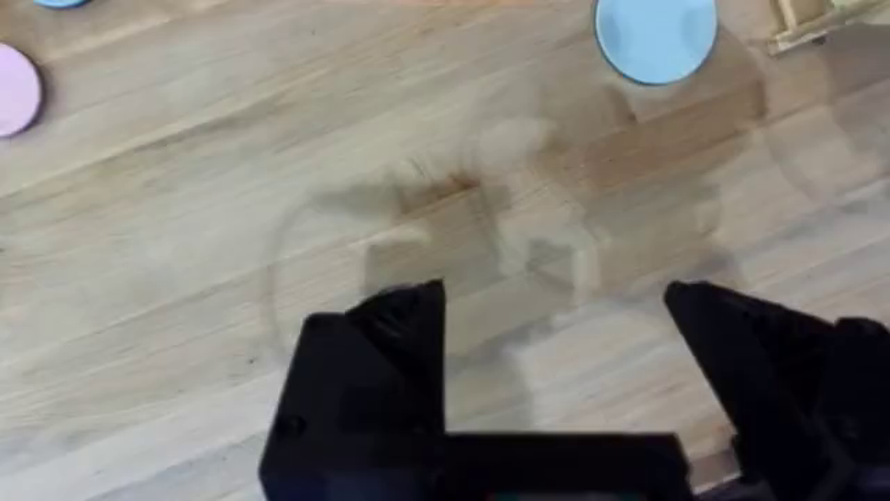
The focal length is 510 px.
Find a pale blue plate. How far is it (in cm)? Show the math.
Position in the image: (657, 34)
Endpoints: (600, 42), (714, 42)
Apparent size = 714 - 600 = 114 px
Physical size ~ 10.8 cm
Distance = focal length * physical size / apparent size = 510 * 10.8 / 114 = 48.3 cm
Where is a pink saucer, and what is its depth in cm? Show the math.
Position in the image: (20, 78)
Endpoints: (20, 53), (20, 131)
Apparent size = 131 - 53 = 78 px
Physical size ~ 6.6 cm
Distance = focal length * physical size / apparent size = 510 * 6.6 / 78 = 43.2 cm
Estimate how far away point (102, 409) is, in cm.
45.4
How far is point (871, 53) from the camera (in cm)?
49.3
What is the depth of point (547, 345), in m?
0.480
